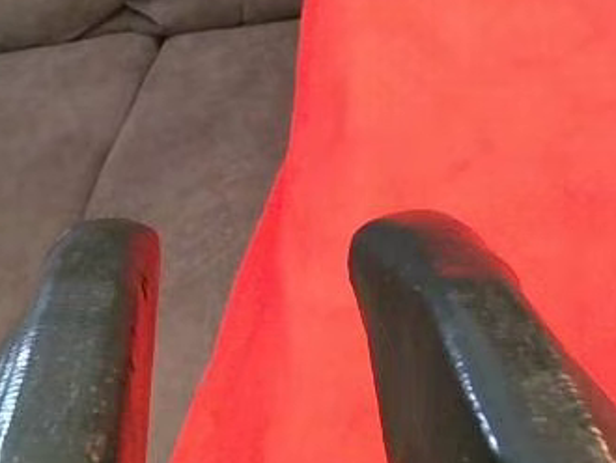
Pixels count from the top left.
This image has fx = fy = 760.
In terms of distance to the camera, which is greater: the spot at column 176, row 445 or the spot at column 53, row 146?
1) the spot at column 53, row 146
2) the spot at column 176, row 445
1
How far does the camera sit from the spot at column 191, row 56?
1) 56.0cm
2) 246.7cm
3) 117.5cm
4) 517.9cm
1
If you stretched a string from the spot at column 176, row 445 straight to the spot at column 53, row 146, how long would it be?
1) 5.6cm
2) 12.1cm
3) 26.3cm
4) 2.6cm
3
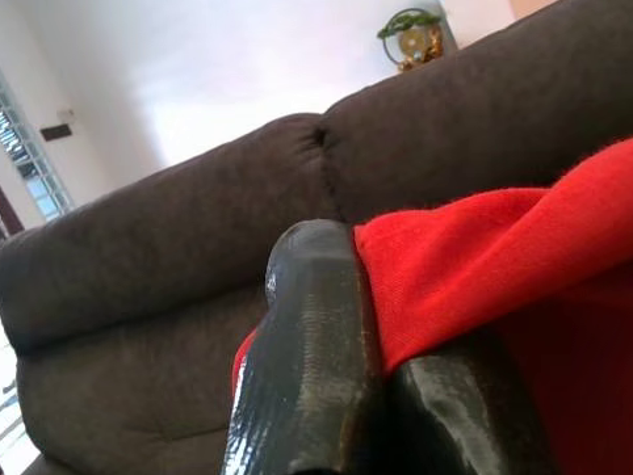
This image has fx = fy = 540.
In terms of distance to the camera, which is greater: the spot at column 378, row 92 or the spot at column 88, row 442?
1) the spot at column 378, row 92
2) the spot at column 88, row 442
2
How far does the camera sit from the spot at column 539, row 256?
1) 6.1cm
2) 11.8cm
1
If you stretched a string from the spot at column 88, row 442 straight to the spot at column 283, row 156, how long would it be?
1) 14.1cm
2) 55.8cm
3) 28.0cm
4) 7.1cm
2
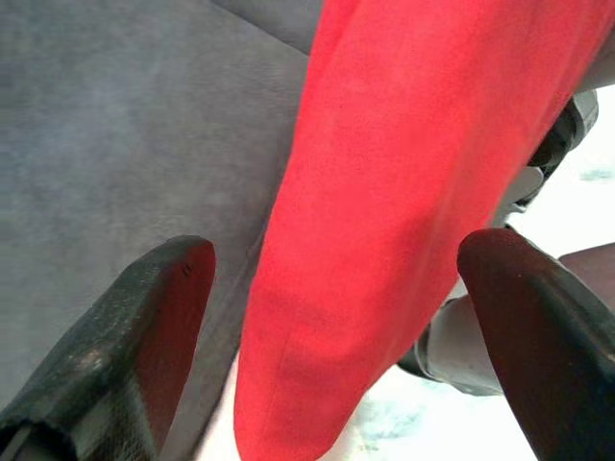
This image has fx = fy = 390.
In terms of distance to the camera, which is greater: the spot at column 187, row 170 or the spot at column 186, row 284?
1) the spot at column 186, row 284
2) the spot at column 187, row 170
2
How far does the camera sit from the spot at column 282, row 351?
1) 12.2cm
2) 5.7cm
1
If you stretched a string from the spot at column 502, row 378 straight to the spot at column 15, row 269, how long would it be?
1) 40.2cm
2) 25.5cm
1
